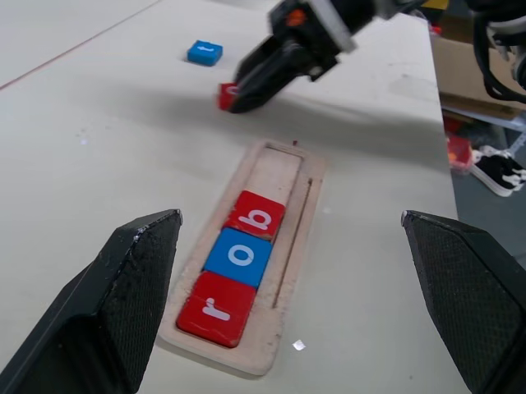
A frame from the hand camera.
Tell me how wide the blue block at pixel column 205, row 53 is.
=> 3.3 cm wide.
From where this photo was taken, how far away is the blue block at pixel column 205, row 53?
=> Estimated at 33.2 cm.
